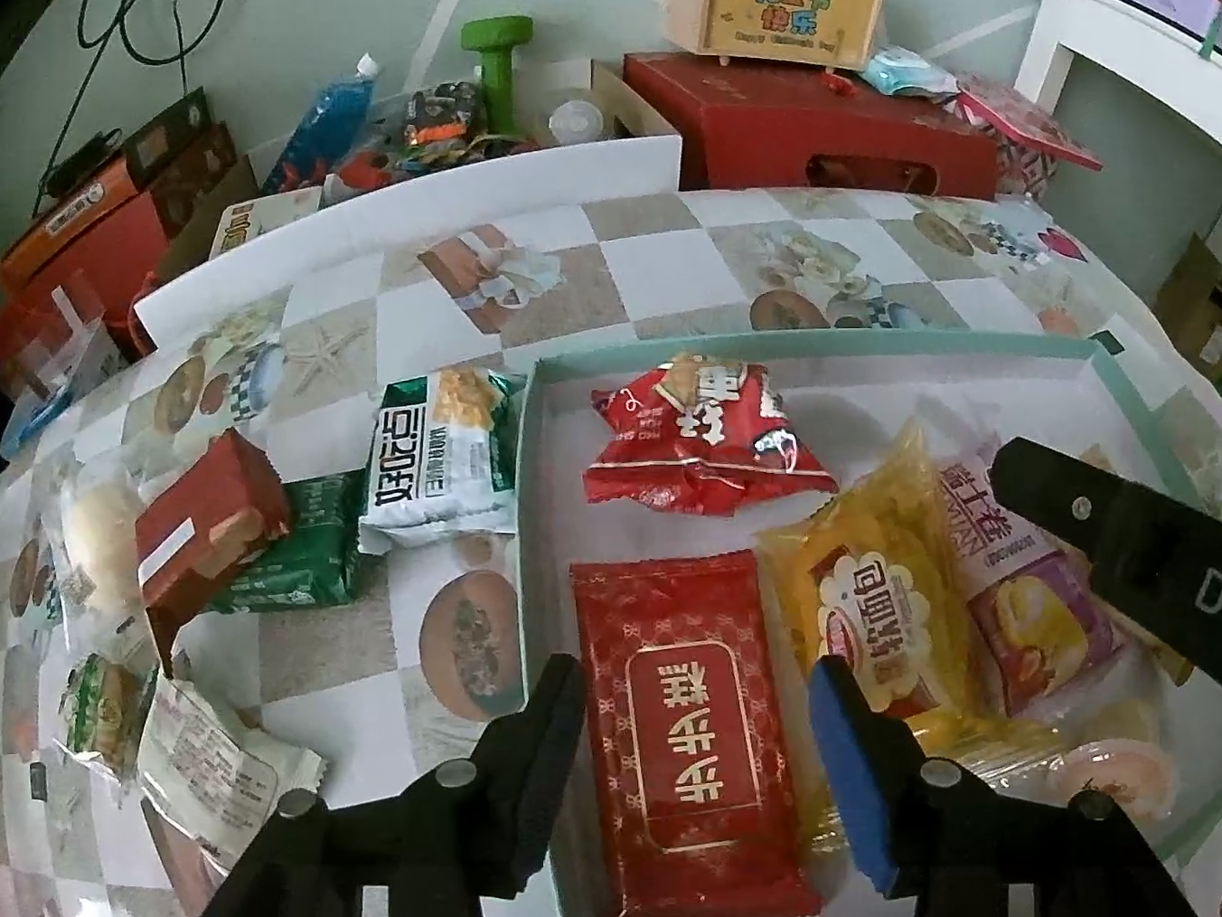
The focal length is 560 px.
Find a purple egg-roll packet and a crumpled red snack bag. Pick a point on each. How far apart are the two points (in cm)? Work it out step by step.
Purple egg-roll packet: pixel (1020, 573), depth ≈ 14.8 cm
Crumpled red snack bag: pixel (709, 439), depth ≈ 16.1 cm
Gap in the image plane ≈ 10.3 cm
Depth gap = 16.1 - 14.8 = 1.3 cm
Straight-line distance = √(gap in the image plane² + depth gap²) = √(10.3² + 1.3²) = 10.4 cm
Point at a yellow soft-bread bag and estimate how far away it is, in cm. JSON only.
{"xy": [877, 601], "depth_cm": 13.1}
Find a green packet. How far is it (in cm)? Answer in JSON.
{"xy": [297, 555], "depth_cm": 15.5}
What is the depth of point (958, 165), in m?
0.419
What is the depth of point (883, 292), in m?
0.278
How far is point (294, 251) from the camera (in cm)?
25.3
